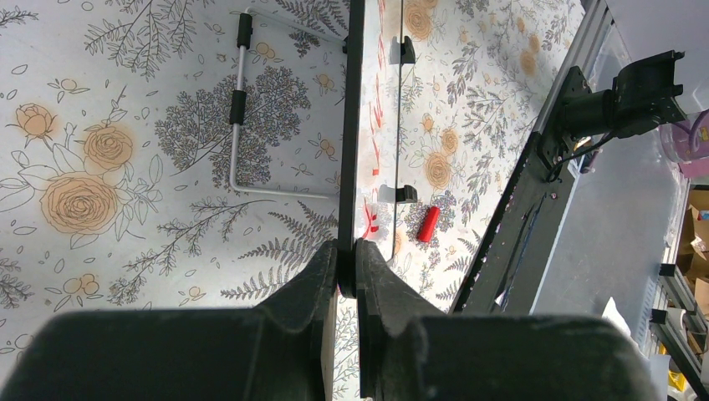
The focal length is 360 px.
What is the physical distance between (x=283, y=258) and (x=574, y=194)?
0.51 metres

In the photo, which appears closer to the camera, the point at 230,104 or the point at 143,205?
the point at 143,205

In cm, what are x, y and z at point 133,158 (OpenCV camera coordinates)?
(-15.4, -3.2, 24.6)

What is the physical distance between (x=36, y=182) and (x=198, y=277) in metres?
0.11

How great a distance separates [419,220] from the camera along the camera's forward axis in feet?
1.28

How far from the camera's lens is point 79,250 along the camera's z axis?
227 millimetres

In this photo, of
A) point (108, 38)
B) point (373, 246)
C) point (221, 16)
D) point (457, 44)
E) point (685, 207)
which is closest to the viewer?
point (373, 246)

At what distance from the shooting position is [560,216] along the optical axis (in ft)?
1.81

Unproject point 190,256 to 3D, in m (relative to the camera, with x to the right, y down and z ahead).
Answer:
(-0.122, 0.038, 0.263)

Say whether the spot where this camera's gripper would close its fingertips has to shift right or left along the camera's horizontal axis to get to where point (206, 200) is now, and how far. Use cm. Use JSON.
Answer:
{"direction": "left", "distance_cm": 11.1}

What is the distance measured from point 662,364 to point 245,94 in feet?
2.81

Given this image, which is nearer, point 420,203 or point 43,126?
point 43,126

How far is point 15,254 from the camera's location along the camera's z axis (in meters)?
0.21

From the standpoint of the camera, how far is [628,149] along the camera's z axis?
71.5cm

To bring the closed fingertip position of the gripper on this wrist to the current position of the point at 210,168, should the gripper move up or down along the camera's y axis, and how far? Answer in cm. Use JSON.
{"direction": "up", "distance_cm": 4.7}

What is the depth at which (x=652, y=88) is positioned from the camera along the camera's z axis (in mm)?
446

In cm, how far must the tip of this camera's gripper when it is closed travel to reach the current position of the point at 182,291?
17.1

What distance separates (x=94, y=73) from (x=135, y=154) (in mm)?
57

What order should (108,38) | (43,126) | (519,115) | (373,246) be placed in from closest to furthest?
(373,246)
(43,126)
(108,38)
(519,115)

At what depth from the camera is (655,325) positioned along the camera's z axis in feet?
2.38

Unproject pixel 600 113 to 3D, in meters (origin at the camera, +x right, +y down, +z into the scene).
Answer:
(0.348, -0.131, 0.507)

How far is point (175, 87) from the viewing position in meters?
0.26

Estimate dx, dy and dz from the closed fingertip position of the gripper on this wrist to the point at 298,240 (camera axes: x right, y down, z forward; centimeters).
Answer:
(-4.8, 1.2, 16.1)

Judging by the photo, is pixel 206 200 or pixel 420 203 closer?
pixel 206 200

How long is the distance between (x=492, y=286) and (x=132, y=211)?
0.40 metres

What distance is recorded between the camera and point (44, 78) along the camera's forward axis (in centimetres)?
22.2

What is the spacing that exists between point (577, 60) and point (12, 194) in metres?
0.75
